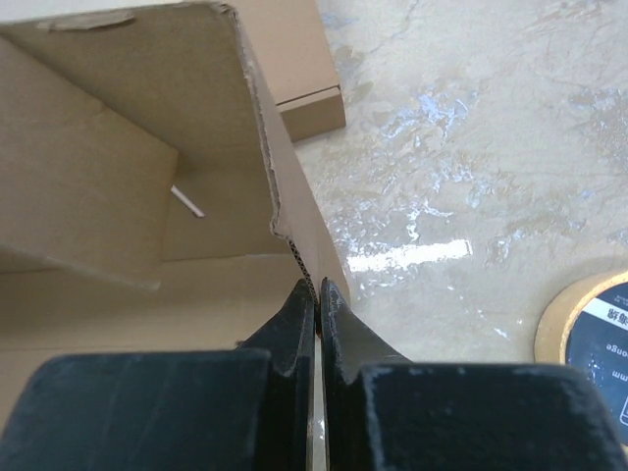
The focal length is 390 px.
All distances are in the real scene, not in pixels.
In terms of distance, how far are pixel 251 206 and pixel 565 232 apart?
216mm

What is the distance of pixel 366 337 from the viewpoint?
8.9 centimetres

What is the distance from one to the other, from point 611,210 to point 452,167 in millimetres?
112

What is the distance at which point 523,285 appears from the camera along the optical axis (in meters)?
0.263

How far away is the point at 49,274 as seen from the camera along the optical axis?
0.309 m

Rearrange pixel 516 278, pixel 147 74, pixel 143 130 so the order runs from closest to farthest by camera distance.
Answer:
1. pixel 147 74
2. pixel 143 130
3. pixel 516 278

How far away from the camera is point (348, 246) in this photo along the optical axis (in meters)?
0.282

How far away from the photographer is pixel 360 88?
0.304m

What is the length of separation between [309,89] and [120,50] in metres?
0.164

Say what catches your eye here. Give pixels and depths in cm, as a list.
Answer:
- tape roll (589, 333): 21.8 cm
- box (98, 177): 12.9 cm

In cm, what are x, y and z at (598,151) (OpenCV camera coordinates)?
(19.8, -6.4, 27.3)

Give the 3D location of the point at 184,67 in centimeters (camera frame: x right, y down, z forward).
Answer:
(-4.0, -5.1, 11.2)

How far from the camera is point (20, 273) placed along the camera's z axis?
0.312 metres

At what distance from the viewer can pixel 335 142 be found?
0.298m

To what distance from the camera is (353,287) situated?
0.277 metres

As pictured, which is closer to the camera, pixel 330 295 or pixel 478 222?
pixel 330 295

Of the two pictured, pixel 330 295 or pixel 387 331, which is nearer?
pixel 330 295

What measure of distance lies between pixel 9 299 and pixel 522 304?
0.393m
